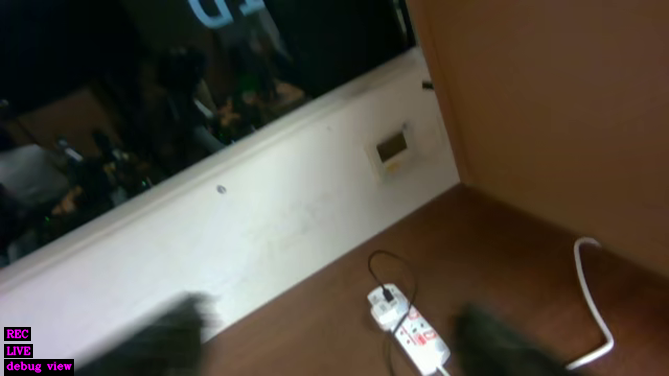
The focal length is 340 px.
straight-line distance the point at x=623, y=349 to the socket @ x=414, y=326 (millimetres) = 311
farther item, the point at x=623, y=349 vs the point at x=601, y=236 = point at x=601, y=236
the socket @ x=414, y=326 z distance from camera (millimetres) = 634
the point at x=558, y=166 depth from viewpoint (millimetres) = 628
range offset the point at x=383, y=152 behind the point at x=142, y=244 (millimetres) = 136
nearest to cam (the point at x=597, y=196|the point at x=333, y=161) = point at x=597, y=196
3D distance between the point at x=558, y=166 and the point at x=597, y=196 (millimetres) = 79
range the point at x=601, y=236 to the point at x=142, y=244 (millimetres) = 910
